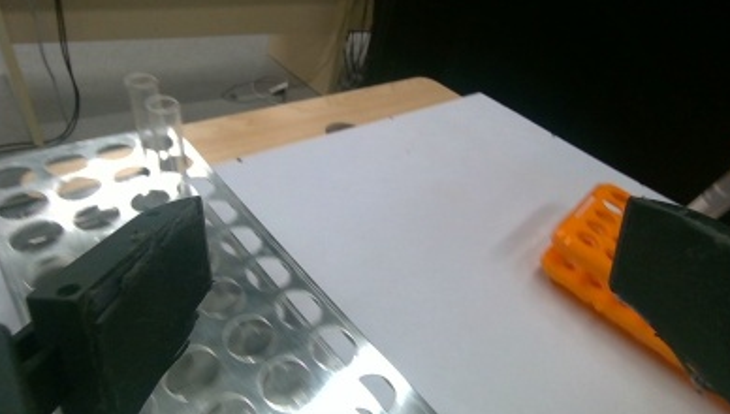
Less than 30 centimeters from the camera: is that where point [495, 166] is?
No
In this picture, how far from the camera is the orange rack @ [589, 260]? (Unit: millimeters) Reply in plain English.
In this image, the depth of the orange rack @ [589, 260] is roughly 290 millimeters.
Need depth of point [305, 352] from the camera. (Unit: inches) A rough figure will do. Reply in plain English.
Point [305, 352] is at a depth of 6 inches.
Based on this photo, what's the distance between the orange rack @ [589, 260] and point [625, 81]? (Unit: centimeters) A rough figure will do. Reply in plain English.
A straight line from the orange rack @ [589, 260] to point [625, 81] would be 91 centimeters long.
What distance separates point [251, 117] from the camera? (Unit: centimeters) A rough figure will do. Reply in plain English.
Point [251, 117] appears at a camera distance of 46 centimeters.
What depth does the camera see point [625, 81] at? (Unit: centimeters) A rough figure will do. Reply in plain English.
In camera coordinates, point [625, 81] has a depth of 99 centimeters.
